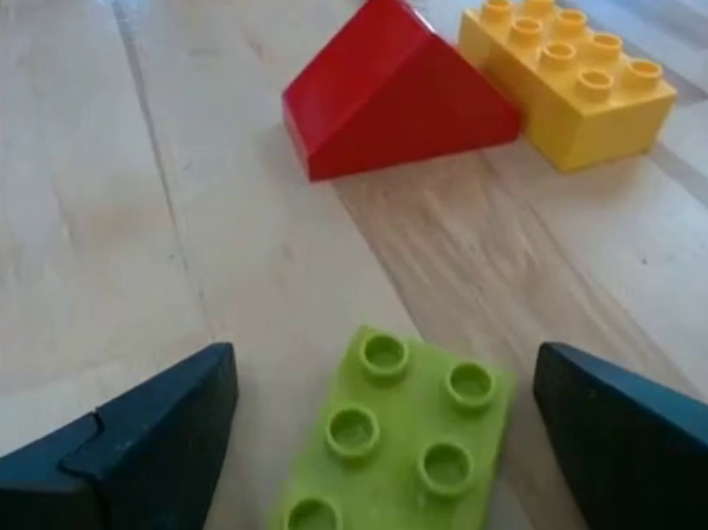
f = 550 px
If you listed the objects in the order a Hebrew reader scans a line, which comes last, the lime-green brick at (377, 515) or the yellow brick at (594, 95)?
The lime-green brick

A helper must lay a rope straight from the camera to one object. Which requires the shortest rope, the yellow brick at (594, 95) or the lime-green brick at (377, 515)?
The lime-green brick

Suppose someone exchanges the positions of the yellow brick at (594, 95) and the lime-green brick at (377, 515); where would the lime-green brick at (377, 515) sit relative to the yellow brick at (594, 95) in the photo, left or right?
Right

